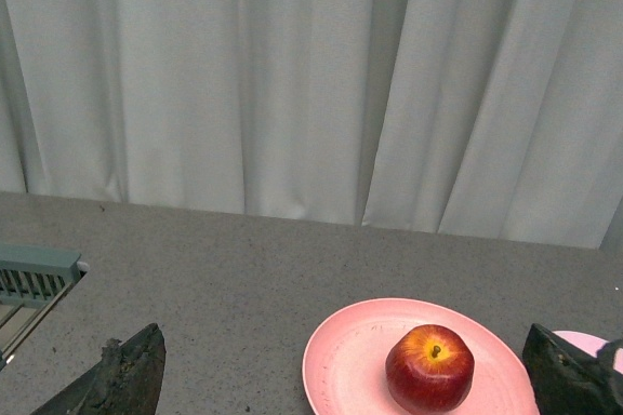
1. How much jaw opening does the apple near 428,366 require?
3.3in.
